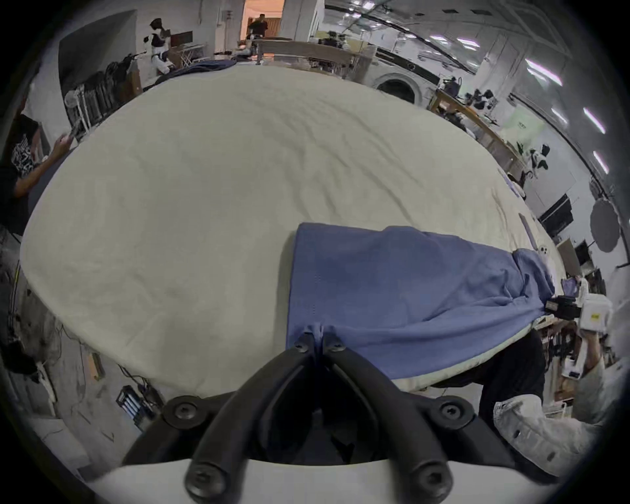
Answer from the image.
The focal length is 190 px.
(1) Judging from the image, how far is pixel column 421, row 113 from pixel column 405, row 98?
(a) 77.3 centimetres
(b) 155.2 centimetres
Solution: (a)
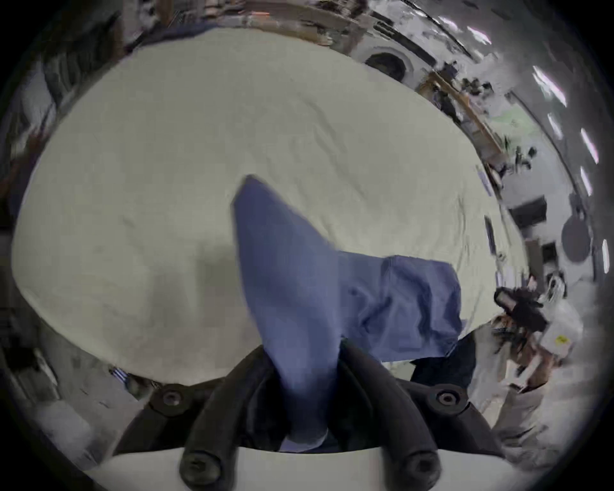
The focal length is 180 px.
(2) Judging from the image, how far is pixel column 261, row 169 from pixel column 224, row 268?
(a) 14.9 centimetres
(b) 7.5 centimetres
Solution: (a)
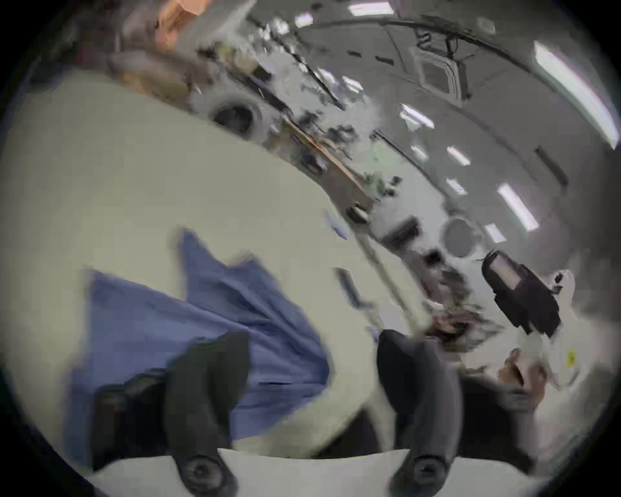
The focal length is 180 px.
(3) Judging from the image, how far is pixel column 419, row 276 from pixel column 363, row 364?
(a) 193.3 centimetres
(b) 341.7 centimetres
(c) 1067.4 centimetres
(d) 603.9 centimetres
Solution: (b)
